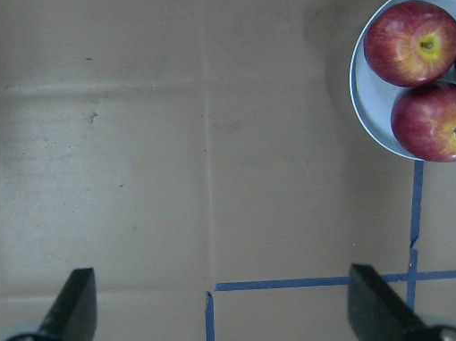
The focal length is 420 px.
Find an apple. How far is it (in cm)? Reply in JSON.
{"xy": [412, 42], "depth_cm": 36.1}
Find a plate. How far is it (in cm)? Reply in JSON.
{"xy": [375, 95], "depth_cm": 43.3}
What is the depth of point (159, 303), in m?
0.48
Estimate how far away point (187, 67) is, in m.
0.43
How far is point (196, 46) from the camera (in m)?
0.43
